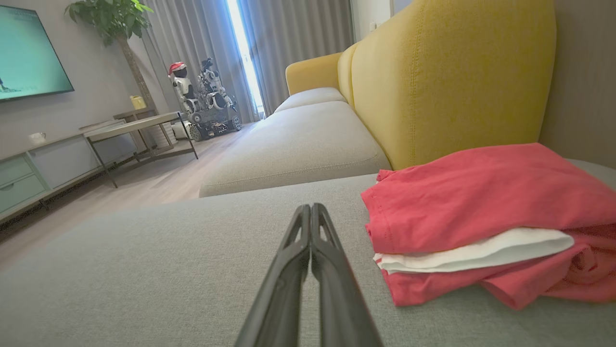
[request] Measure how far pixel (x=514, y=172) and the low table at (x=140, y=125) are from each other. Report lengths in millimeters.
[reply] 2422 mm
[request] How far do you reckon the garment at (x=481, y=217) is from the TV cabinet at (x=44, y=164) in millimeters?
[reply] 2693 mm
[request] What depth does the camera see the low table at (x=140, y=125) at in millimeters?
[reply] 1950 mm
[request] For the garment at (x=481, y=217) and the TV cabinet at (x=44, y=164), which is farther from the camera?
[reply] The TV cabinet
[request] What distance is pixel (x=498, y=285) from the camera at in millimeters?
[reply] 161 mm
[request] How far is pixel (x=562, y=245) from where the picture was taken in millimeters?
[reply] 153 mm
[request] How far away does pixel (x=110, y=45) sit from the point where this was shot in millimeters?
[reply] 2744 mm
